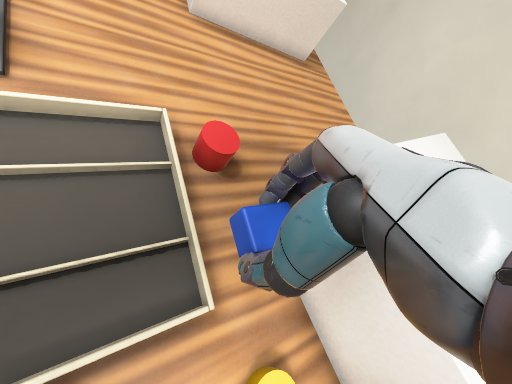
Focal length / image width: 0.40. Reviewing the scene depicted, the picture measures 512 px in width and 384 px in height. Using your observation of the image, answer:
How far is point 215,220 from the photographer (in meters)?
0.302

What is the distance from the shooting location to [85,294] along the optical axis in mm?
201

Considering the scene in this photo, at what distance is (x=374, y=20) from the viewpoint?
2.788 feet

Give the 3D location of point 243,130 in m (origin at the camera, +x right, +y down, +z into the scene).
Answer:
(-0.023, -0.113, 0.404)

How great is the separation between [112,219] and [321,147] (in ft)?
0.740

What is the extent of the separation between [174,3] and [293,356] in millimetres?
667

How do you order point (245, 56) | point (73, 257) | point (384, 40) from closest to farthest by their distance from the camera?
point (73, 257)
point (245, 56)
point (384, 40)

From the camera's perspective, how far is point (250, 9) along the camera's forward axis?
492mm

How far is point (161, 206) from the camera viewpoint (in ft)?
0.874

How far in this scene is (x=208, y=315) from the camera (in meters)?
0.249

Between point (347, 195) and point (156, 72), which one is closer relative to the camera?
point (347, 195)

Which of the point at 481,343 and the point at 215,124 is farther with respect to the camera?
the point at 215,124

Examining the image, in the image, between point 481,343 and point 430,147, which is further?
point 430,147

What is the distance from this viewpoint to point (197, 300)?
243mm

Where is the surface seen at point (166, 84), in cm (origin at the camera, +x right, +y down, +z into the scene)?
(-14.6, -17.6, 36.0)

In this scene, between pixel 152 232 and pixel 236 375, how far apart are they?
0.593ft

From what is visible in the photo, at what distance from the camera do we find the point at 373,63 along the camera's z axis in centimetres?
86.9

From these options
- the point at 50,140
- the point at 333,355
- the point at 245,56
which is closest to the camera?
the point at 50,140

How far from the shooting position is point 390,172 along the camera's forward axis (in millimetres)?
82

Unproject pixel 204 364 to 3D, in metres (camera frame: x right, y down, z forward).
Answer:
(-0.053, 0.179, 0.229)

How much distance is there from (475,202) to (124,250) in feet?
0.828

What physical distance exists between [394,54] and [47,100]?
101.2cm

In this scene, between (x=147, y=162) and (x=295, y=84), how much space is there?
45.4 centimetres
